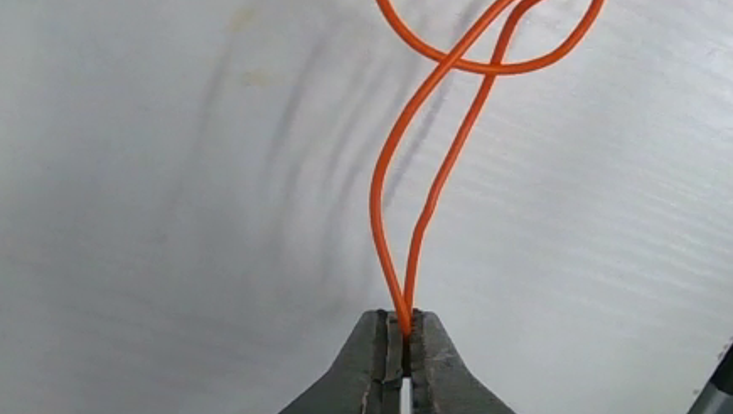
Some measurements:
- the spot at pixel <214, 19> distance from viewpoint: 139 mm
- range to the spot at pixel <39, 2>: 133 mm
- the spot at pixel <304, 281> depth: 161 mm
